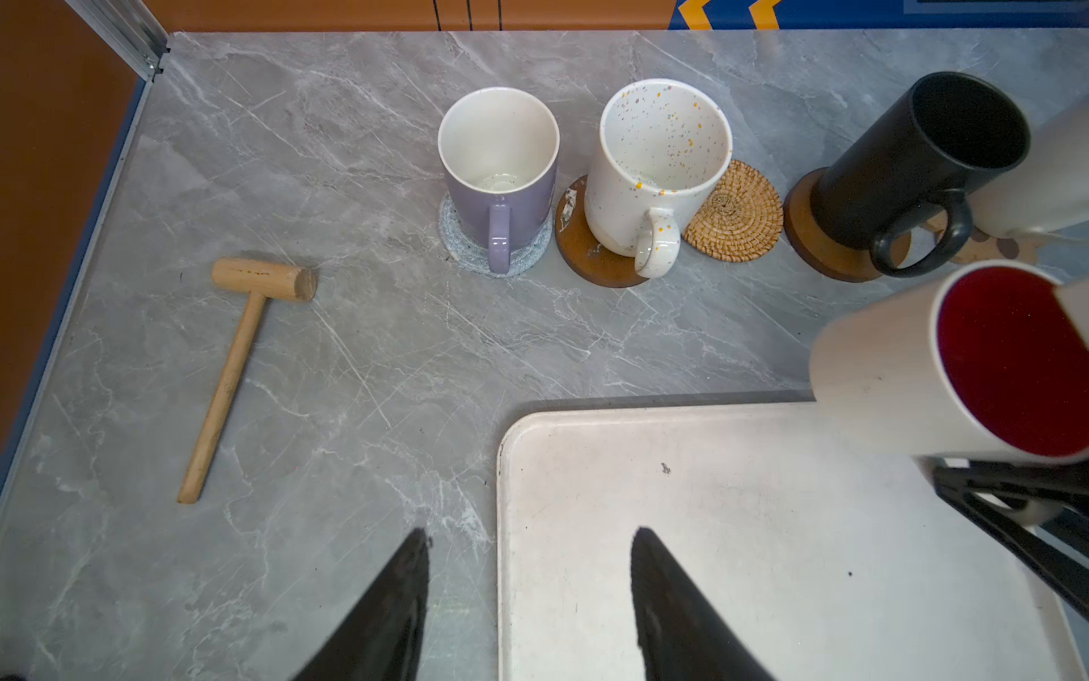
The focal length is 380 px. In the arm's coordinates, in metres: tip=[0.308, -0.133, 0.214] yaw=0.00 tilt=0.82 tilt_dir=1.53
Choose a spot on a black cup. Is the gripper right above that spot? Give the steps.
Black cup: at (902, 170)
Going straight down, the gripper lands at: (521, 506)
Offset right in the picture: about 0.272 m
Offset up in the picture: about 0.212 m
Picture right, in the arm's axes = (cos(yaw), sin(yaw)) = (cos(0.00), sin(0.00)) = (1.000, 0.000)
Picture up, in the arm's axes = (-sin(yaw), cos(yaw)) = (0.000, 1.000)
Move = offset right * picture right + offset up * picture up = 0.272 * (1.000, 0.000) + 0.212 * (0.000, 1.000) = (0.272, 0.212) m
Target = tip + move = (0.308, -0.133) + (0.272, 0.212) = (0.580, 0.079) m
Length of the move = sqrt(0.272^2 + 0.212^2) = 0.345 m
Lined up (within 0.02 m)? 0.345 >= 0.02, so no
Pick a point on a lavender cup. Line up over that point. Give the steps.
Lavender cup: at (498, 170)
Going straight down, the gripper lands at: (521, 506)
Offset right in the picture: about -0.024 m
Offset up in the picture: about 0.265 m
Picture right, in the arm's axes = (cos(yaw), sin(yaw)) = (cos(0.00), sin(0.00)) = (1.000, 0.000)
Picture up, in the arm's axes = (-sin(yaw), cos(yaw)) = (0.000, 1.000)
Move = offset right * picture right + offset up * picture up = -0.024 * (1.000, 0.000) + 0.265 * (0.000, 1.000) = (-0.024, 0.265) m
Target = tip + move = (0.308, -0.133) + (-0.024, 0.265) = (0.284, 0.132) m
Length of the move = sqrt((-0.024)^2 + 0.265^2) = 0.266 m
Lined up already (within 0.02 m)? 0.266 >= 0.02, so no
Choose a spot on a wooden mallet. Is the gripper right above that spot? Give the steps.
Wooden mallet: at (240, 351)
Going straight down, the gripper lands at: (521, 506)
Offset right in the picture: about -0.222 m
Offset up in the picture: about 0.107 m
Picture right, in the arm's axes = (cos(yaw), sin(yaw)) = (cos(0.00), sin(0.00)) = (1.000, 0.000)
Picture up, in the arm's axes = (-sin(yaw), cos(yaw)) = (0.000, 1.000)
Move = offset right * picture right + offset up * picture up = -0.222 * (1.000, 0.000) + 0.107 * (0.000, 1.000) = (-0.222, 0.107) m
Target = tip + move = (0.308, -0.133) + (-0.222, 0.107) = (0.086, -0.026) m
Length of the move = sqrt((-0.222)^2 + 0.107^2) = 0.246 m
Lined up (within 0.02 m)? 0.246 >= 0.02, so no
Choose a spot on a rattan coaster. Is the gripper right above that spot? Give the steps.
Rattan coaster: at (737, 211)
Going straight down, the gripper lands at: (521, 506)
Offset right in the picture: about 0.201 m
Offset up in the picture: about 0.238 m
Picture right, in the arm's axes = (cos(yaw), sin(yaw)) = (cos(0.00), sin(0.00)) = (1.000, 0.000)
Picture up, in the arm's axes = (-sin(yaw), cos(yaw)) = (0.000, 1.000)
Move = offset right * picture right + offset up * picture up = 0.201 * (1.000, 0.000) + 0.238 * (0.000, 1.000) = (0.201, 0.238) m
Target = tip + move = (0.308, -0.133) + (0.201, 0.238) = (0.509, 0.105) m
Length of the move = sqrt(0.201^2 + 0.238^2) = 0.312 m
Lined up (within 0.02 m)? 0.312 >= 0.02, so no
